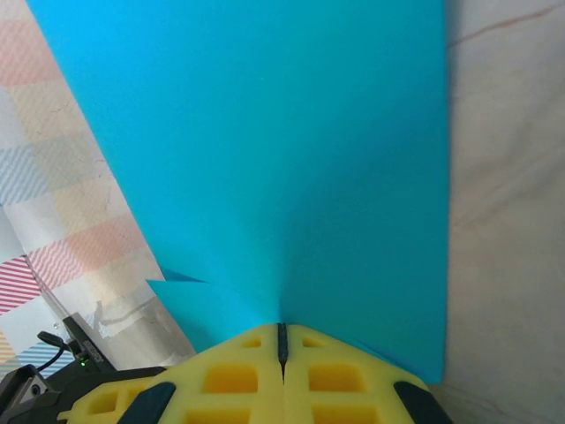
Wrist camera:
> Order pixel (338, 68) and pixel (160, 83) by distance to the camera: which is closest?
Pixel (338, 68).
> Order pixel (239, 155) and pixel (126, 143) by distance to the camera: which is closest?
Pixel (239, 155).
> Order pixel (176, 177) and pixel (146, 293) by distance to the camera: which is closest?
Pixel (176, 177).
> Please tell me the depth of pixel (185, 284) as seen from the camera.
Roughly 127mm.
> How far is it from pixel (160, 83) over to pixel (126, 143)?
Roughly 32mm.
